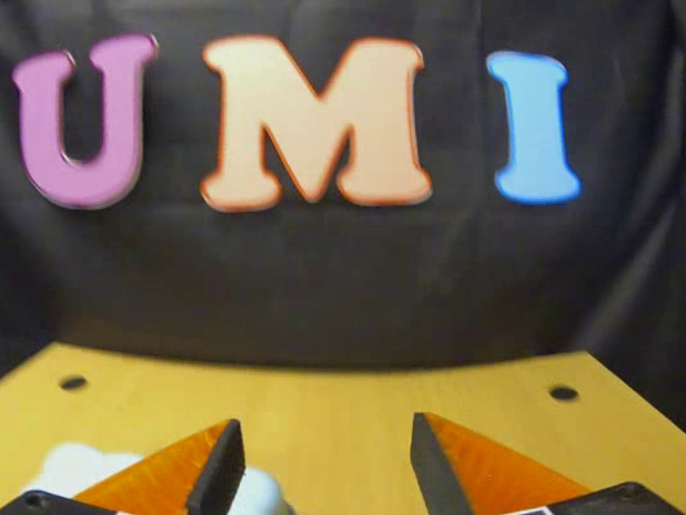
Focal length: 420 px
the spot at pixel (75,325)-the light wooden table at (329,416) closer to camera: the light wooden table at (329,416)
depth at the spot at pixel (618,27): 57.8 cm
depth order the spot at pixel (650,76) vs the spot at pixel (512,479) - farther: the spot at pixel (650,76)
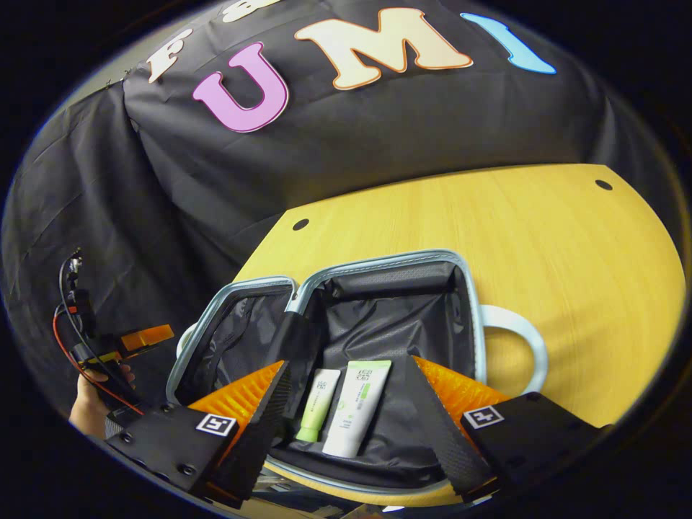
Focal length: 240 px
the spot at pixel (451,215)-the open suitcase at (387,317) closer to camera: the open suitcase at (387,317)
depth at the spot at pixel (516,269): 29.0 cm
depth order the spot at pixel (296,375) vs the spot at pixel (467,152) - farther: the spot at pixel (467,152)
